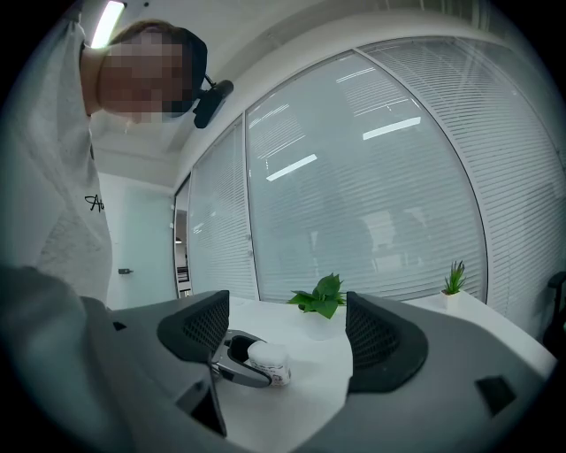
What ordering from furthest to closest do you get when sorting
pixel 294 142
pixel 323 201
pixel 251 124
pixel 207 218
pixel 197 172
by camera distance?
pixel 197 172 → pixel 207 218 → pixel 251 124 → pixel 294 142 → pixel 323 201

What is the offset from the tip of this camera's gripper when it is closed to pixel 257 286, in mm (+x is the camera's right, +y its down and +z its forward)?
(-149, 266, 601)

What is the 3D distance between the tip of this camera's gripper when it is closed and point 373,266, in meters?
0.477

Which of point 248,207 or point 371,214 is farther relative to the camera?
point 248,207

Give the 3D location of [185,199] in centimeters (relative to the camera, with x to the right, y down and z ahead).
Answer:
(-169.6, -50.1, 193.0)

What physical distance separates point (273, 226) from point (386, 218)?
1.662 ft

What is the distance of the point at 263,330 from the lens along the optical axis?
38.2 cm

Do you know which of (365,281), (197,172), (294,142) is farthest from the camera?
(197,172)

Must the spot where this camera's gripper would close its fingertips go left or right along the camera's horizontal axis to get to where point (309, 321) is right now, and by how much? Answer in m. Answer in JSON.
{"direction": "right", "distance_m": 0.087}

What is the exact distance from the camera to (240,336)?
23.6 cm

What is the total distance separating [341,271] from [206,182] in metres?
1.378

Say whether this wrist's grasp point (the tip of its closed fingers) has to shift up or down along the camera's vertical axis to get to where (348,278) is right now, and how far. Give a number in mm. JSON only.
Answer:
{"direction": "down", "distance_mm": 141}

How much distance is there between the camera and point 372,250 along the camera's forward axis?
444 mm

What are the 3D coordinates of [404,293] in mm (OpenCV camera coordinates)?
(430, 232, 362)

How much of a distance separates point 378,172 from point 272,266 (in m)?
0.645

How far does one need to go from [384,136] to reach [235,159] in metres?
0.972

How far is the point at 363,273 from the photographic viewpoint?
0.456 metres

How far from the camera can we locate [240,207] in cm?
84.3

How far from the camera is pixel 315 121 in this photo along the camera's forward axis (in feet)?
1.951

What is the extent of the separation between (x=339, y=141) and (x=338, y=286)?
599mm

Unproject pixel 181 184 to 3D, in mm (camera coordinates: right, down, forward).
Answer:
(-1608, -692, 1715)

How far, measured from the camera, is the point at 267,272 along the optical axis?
691 millimetres

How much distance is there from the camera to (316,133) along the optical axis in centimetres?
59.1

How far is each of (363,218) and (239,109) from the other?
1.466 m

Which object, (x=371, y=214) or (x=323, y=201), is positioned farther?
(x=323, y=201)

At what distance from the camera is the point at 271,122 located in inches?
30.52
